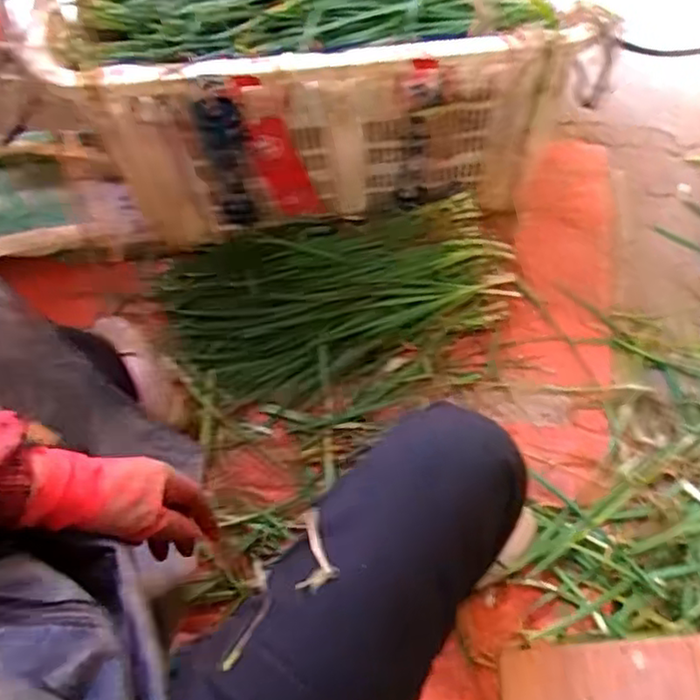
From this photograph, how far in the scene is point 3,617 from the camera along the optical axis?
1.422 ft

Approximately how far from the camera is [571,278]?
3.191ft

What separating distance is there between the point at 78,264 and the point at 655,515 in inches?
34.25

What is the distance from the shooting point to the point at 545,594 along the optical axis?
0.774 metres

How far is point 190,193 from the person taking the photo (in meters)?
0.928

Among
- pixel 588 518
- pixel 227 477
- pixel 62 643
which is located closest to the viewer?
pixel 62 643

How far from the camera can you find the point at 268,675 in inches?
16.17

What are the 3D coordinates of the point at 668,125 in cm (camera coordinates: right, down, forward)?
(56.2, -39.6, 110.1)

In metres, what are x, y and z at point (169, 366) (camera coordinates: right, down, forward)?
(-0.246, 0.023, 0.959)

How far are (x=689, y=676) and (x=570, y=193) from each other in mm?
776

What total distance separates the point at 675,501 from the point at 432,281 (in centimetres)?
43.7

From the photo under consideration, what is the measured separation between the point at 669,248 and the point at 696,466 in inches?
13.90

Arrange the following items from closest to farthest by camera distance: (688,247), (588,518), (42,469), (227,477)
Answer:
1. (42,469)
2. (588,518)
3. (227,477)
4. (688,247)

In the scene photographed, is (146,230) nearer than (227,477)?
No

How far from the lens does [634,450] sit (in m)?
0.834

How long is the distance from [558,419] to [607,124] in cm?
59.3

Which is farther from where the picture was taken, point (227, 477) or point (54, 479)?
point (227, 477)

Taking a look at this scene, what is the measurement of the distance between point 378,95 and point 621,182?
0.516 metres

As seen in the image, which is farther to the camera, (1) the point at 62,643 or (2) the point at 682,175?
(2) the point at 682,175

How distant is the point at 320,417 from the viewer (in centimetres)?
91.1

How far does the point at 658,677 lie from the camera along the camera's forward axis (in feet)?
1.606

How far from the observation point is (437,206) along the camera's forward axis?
0.956m

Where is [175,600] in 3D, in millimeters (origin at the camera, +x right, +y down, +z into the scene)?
(-147, 216, 586)
